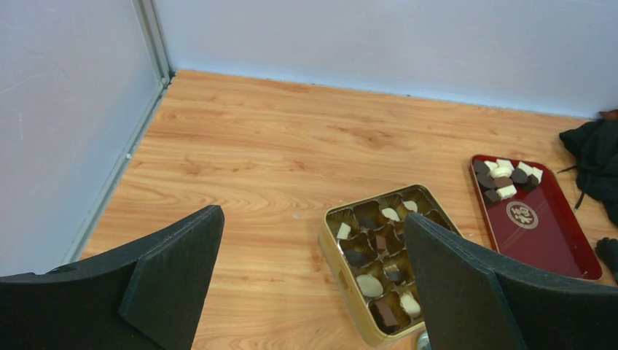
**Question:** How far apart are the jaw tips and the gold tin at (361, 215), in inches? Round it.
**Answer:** 13 inches

